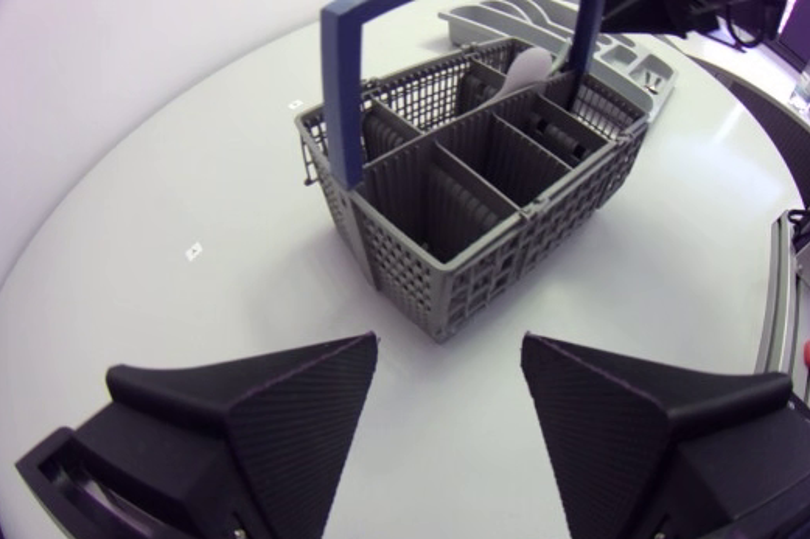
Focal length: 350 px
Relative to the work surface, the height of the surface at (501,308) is 0 mm.
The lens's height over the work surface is 247 mm.
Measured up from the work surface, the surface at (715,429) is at 202 mm.
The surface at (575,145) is 75 mm above the work surface.
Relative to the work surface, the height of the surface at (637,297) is 0 mm.
